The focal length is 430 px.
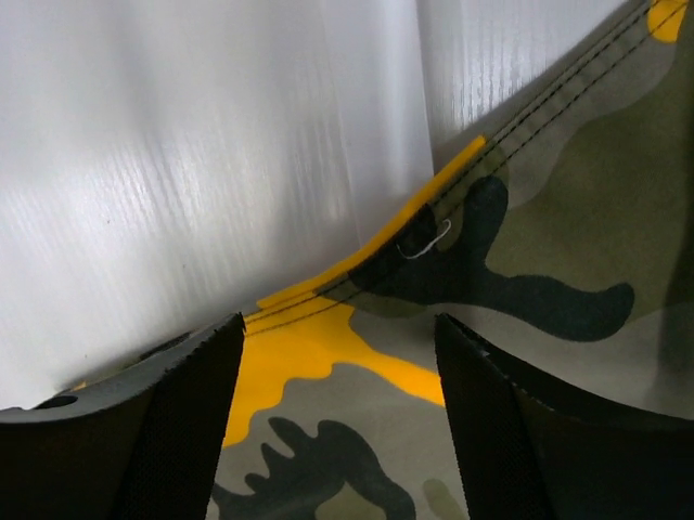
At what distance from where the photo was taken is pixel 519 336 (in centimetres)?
16.6

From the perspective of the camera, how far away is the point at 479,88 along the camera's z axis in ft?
0.48

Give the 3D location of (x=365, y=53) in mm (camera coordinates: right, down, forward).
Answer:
(6, -64, 129)

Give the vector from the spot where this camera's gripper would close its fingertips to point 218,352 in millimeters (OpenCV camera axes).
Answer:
(-32, 4, -32)

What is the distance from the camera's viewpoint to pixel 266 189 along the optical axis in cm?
17.0

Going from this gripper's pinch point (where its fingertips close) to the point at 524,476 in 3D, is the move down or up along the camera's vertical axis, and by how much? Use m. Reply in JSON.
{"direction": "down", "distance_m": 0.017}

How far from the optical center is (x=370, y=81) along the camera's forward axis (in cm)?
13.2

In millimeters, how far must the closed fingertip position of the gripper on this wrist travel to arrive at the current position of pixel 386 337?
24

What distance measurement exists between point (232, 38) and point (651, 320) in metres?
0.19

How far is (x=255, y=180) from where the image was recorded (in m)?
0.17

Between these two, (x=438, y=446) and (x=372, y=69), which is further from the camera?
(x=438, y=446)

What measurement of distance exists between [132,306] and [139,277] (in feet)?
0.05

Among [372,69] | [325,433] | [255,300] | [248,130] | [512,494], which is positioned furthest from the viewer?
[325,433]

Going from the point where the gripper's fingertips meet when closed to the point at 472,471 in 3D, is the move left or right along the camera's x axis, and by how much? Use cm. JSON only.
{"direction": "right", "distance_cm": 3.5}

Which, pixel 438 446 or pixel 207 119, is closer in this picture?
pixel 207 119

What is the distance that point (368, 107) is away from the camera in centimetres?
13.5

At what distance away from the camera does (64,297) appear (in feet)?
0.66

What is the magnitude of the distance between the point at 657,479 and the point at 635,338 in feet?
0.49

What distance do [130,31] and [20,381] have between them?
19.4 centimetres

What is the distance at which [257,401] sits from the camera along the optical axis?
20.6 centimetres

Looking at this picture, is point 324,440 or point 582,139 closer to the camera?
point 582,139

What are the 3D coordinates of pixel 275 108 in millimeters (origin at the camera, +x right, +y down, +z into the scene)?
(-26, -57, 157)

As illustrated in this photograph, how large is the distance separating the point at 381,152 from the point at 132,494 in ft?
0.37

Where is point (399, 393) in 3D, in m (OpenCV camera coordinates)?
(0.024, 0.060, 0.196)

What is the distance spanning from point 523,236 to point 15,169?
20.7cm

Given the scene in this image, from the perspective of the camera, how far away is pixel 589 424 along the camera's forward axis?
0.187ft

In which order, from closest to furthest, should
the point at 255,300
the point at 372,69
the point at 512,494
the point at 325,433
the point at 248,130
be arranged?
the point at 512,494 → the point at 372,69 → the point at 248,130 → the point at 255,300 → the point at 325,433
